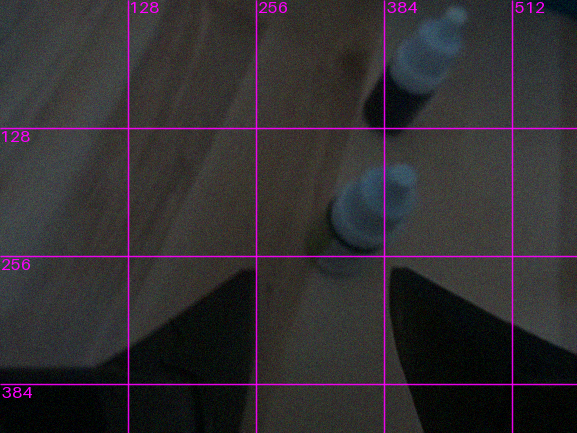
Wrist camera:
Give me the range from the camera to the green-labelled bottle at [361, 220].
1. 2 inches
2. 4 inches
2
